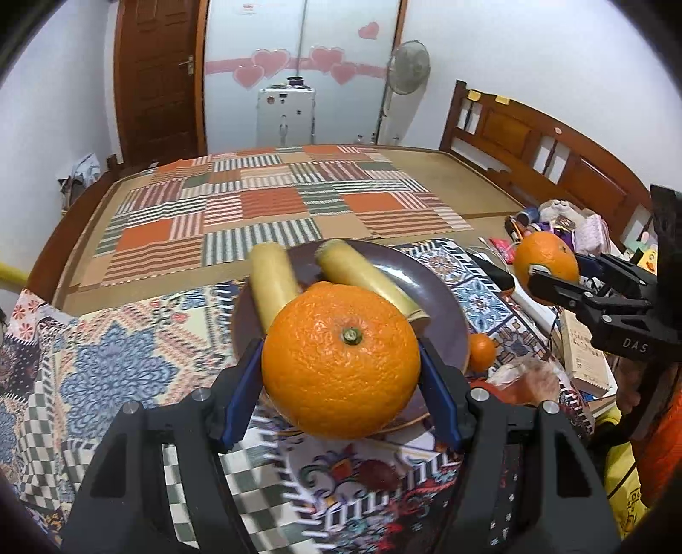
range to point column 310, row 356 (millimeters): 85
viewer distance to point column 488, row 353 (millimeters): 184
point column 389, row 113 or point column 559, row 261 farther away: point column 389, row 113
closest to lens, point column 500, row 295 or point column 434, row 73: point column 500, row 295
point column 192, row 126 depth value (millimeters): 1871
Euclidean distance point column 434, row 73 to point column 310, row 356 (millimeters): 2018
